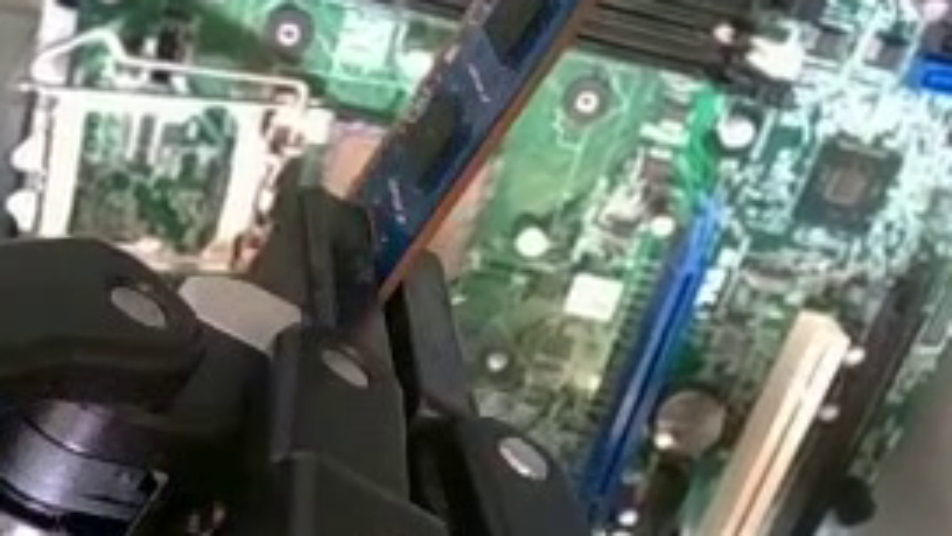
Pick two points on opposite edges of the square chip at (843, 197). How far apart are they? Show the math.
True size ~ 2.3 cm
Edge pixels: (830, 231), (864, 146)
Apparent size = sqrt((864 - 830)**2 + (231 - 146)**2) = 92 px
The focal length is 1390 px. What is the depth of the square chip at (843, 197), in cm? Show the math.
Depth = focal length * true size / apparent size = 1390 * 2.3 / 92 = 34.7 cm
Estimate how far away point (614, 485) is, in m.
0.39
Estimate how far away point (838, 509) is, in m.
0.39
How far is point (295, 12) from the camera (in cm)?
32.7
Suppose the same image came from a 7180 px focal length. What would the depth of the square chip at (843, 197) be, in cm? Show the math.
Depth = focal length * true size / apparent size = 7180 * 2.3 / 92 = 179.5 cm
